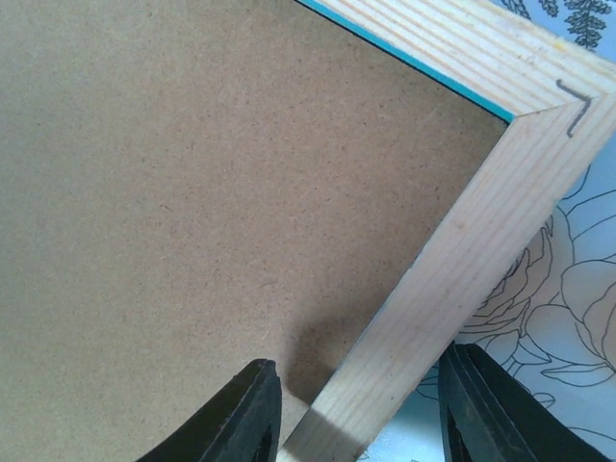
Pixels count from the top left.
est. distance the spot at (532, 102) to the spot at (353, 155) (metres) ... 0.043
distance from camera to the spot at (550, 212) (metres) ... 0.071
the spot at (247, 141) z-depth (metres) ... 0.113
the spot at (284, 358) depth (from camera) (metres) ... 0.111
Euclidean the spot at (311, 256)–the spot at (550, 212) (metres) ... 0.057
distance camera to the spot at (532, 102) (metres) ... 0.070
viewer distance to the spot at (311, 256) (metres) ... 0.106
